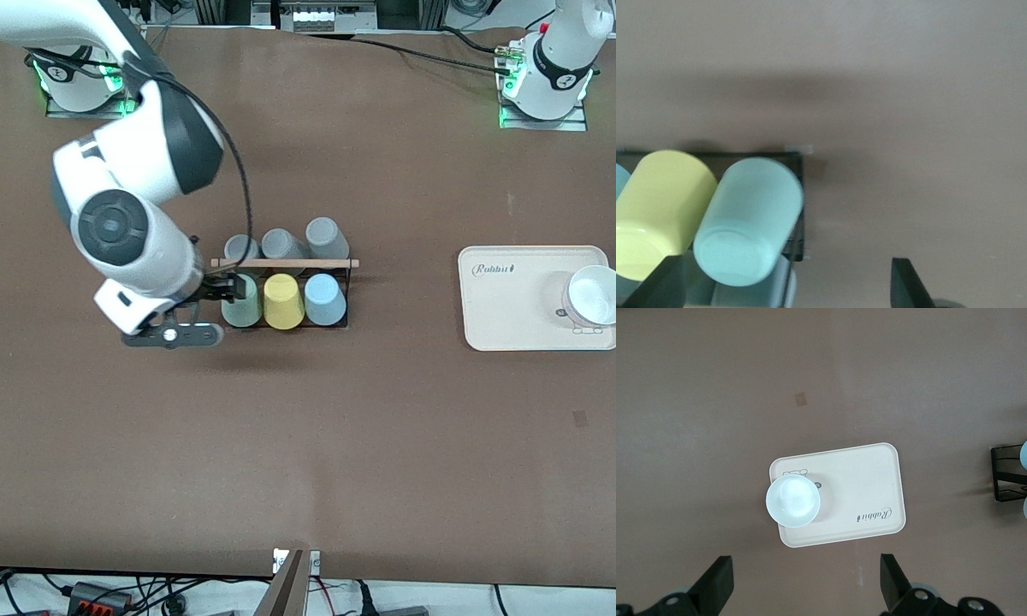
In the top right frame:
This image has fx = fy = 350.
Moving forward 2 inches along where it's aimed, does the hand stay short of the mint cup seen at (747, 221)? Reply YES or NO. -> YES
Is the gripper pointing at the mint cup seen at (747, 221) tightly enough, meaning within 0.79 inches? Reply YES or NO. -> NO
